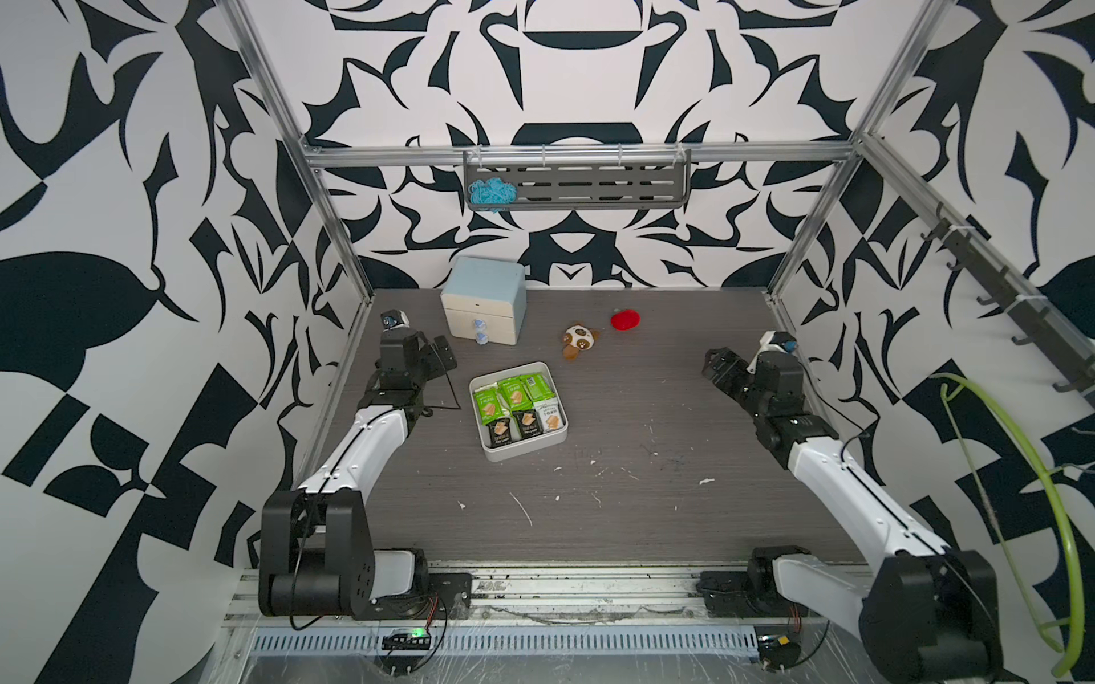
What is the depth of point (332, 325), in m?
1.118
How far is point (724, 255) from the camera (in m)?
1.176
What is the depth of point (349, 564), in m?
0.417
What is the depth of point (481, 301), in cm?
100.8
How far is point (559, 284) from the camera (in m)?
1.247
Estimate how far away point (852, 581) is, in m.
0.536
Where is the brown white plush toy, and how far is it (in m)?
(578, 337), 1.080 m
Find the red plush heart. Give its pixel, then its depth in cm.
(624, 320), 114.1 cm
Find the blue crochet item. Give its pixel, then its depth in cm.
(497, 194), 92.0 cm
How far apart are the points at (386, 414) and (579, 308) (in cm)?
69.4
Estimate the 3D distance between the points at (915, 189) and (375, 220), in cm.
113.0
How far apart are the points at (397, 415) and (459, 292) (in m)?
0.464
